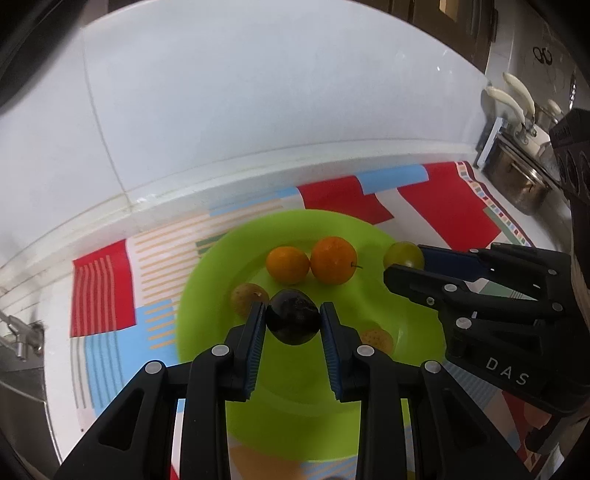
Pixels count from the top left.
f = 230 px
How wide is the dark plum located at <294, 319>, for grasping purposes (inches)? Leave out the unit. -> 1.1
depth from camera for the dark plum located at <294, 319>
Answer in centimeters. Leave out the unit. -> 10.2
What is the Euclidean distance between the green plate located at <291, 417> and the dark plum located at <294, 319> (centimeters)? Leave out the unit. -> 8.0
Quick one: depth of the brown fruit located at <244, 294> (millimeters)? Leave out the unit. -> 157
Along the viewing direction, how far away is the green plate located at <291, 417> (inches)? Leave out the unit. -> 4.7
